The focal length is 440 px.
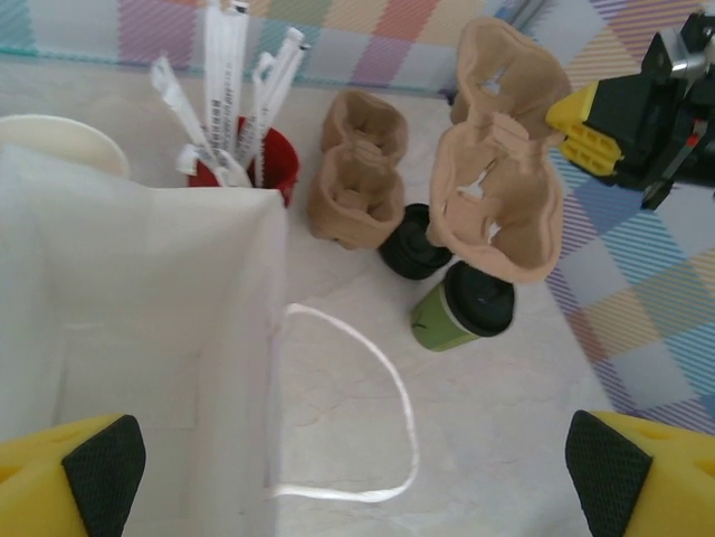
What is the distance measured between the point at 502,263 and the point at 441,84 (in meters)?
0.658

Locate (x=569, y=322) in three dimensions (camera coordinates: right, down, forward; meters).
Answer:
(0.378, 0.092, 0.757)

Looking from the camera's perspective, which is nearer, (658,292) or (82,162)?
(82,162)

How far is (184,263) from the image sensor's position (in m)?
0.250

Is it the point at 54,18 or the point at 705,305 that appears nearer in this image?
the point at 54,18

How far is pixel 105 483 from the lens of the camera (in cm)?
8.0

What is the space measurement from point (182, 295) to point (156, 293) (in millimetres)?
16

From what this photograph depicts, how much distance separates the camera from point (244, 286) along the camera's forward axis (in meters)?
0.251

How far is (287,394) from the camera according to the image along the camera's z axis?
1.457 ft

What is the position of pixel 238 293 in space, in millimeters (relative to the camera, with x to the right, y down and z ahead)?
(-68, 14, 264)

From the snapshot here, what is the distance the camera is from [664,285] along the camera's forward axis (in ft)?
2.067

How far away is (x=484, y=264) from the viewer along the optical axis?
0.958ft

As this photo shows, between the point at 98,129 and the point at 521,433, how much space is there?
2.029ft

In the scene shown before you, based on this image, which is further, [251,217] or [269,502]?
[251,217]

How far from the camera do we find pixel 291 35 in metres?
0.401

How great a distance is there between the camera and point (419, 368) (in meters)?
0.526

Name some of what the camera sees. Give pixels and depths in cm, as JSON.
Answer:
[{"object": "cream-white cup", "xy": [57, 140], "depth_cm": 29.4}]

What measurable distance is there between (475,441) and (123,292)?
415mm
